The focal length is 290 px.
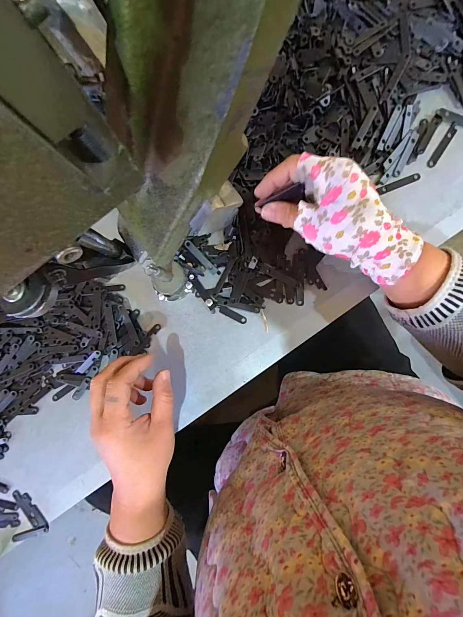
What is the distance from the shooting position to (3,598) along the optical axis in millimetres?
1191

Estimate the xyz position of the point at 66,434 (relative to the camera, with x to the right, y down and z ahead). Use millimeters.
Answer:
(-202, 155, 354)

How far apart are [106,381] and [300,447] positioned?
0.194 m

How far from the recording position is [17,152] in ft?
0.232

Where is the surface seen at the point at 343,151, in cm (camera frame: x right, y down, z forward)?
(12.5, -17.4, 32.6)

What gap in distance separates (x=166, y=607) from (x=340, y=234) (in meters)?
0.379

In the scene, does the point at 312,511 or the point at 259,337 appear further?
the point at 259,337

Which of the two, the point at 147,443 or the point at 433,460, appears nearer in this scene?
the point at 433,460

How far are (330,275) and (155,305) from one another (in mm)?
208

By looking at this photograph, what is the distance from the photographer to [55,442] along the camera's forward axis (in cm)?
35.5

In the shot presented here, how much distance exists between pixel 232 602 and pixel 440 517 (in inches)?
5.84

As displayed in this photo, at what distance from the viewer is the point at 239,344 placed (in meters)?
0.338

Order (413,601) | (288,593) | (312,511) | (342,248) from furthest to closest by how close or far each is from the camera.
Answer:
1. (342,248)
2. (312,511)
3. (288,593)
4. (413,601)

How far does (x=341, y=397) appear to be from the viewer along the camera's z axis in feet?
1.036

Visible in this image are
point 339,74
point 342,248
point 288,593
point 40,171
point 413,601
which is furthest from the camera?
point 339,74

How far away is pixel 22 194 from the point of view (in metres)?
0.081

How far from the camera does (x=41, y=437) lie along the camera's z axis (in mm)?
358

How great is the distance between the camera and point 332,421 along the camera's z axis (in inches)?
10.94

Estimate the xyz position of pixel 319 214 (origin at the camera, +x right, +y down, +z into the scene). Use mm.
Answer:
(76, -81, 253)

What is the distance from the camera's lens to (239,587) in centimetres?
20.0

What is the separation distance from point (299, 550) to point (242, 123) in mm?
250

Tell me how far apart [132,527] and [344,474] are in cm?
19.6

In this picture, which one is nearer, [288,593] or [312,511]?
[288,593]
